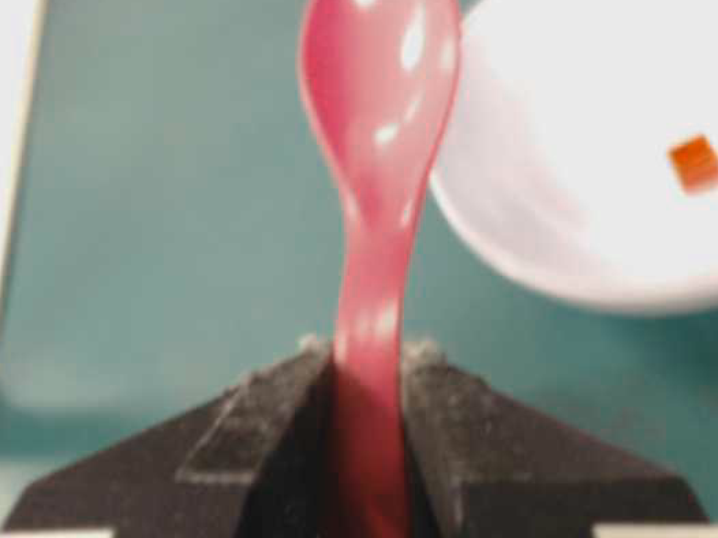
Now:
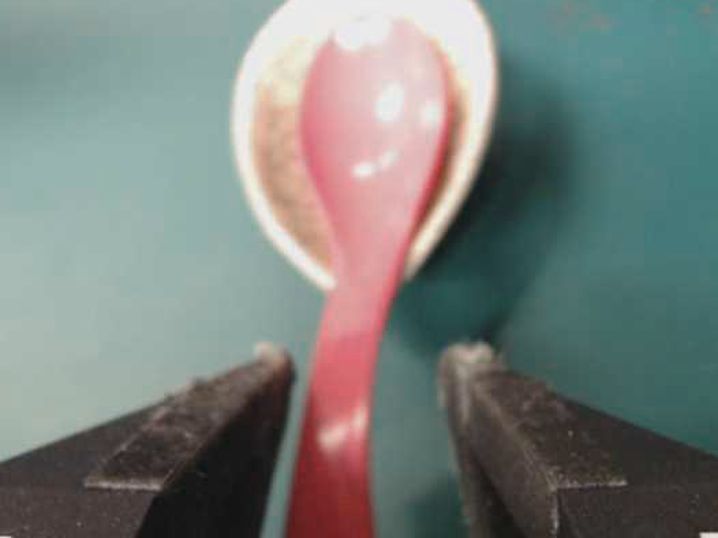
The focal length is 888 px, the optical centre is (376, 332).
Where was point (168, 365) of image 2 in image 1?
out of view
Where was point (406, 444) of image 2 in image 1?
out of view
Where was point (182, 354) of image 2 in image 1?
out of view
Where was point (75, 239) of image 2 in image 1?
out of view
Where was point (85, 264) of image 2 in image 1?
out of view
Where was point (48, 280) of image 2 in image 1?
out of view
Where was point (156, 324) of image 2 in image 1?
out of view
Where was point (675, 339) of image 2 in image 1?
out of view
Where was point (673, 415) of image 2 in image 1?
out of view
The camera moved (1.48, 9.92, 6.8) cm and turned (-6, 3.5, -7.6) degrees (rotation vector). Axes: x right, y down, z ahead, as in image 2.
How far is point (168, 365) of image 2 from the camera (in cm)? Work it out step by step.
Same point in image 1: out of view, so can't triangulate
Depth by eye ≈ 22.1 cm
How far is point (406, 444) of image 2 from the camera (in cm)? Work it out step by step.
Same point in image 1: out of view, so can't triangulate
Depth by eye ≈ 19.6 cm
